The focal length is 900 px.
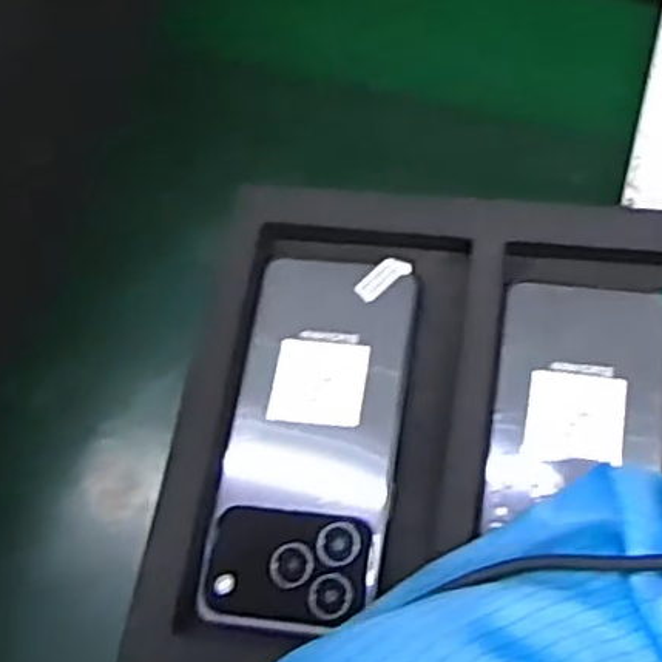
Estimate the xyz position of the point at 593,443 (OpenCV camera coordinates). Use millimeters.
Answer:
(113, 49, 382)

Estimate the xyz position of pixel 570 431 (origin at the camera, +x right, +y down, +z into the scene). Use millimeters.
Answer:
(104, 44, 386)

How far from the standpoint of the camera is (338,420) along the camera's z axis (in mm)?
412

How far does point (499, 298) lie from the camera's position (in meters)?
0.400

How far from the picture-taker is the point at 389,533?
0.396 m

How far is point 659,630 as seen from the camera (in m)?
0.284

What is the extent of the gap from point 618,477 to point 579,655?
0.232 feet

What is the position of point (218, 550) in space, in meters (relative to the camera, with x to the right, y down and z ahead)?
(-0.045, 0.093, 0.412)

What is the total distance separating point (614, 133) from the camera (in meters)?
0.437

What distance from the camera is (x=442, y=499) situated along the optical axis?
38.6 centimetres

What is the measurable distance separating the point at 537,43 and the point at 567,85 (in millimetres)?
39

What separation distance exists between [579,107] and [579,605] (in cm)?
26.5

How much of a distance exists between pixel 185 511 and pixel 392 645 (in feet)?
0.475

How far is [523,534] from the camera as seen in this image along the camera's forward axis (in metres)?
0.354

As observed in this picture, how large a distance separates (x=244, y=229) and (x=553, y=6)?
0.741ft

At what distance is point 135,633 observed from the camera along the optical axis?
0.404m

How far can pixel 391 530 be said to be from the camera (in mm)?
396
